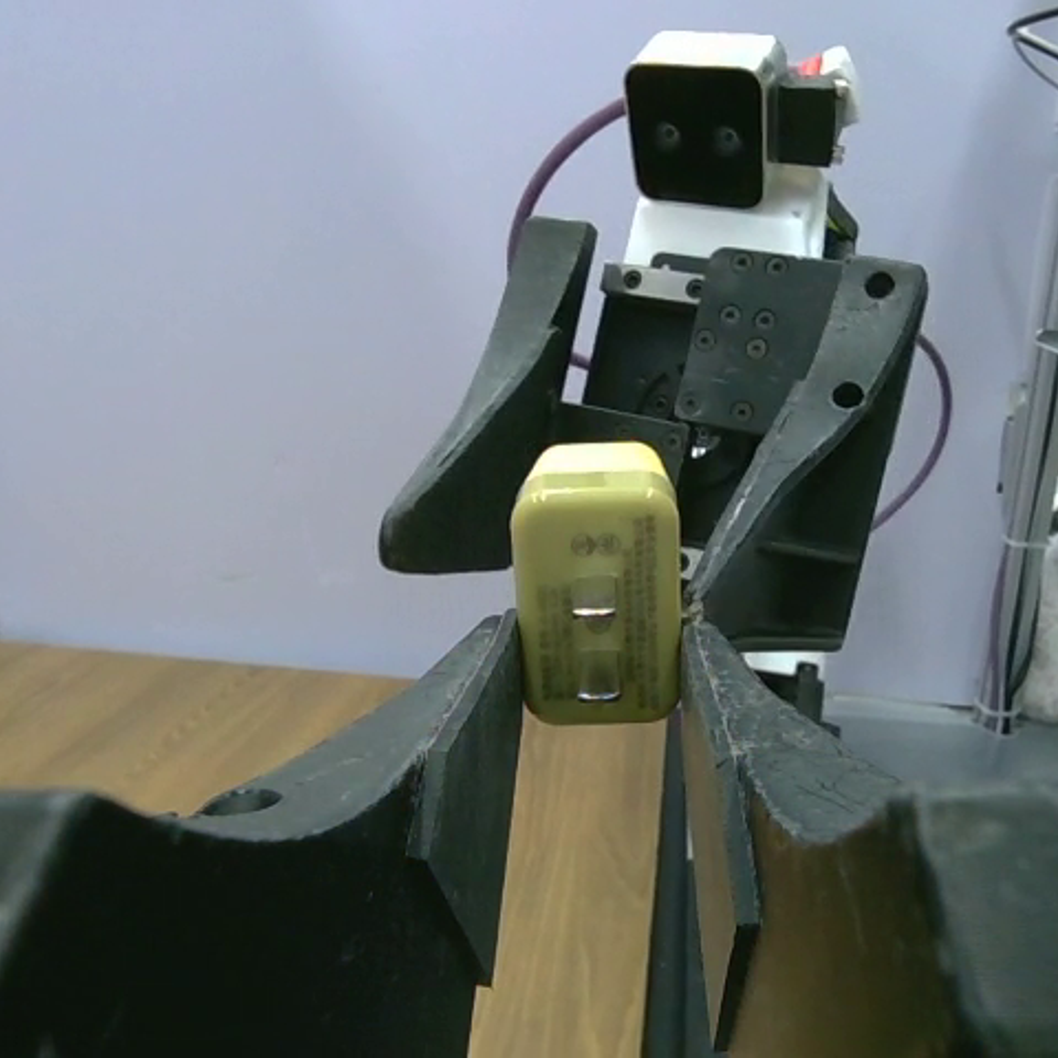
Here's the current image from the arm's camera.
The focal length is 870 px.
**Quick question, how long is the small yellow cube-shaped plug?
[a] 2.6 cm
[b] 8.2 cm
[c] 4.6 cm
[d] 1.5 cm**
c

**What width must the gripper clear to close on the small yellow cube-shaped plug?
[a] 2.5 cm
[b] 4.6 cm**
a

